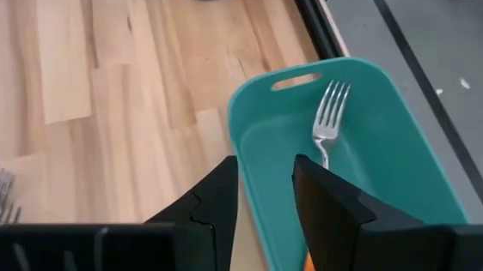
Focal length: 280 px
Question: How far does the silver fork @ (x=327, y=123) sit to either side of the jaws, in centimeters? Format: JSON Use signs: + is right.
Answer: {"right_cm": 7.0}

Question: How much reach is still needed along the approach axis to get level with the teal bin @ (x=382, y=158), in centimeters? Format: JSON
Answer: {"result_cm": 13.1}

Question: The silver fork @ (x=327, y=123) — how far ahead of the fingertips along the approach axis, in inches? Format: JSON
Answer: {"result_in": 6.1}

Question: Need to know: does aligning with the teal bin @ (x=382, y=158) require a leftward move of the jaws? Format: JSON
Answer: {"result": false}

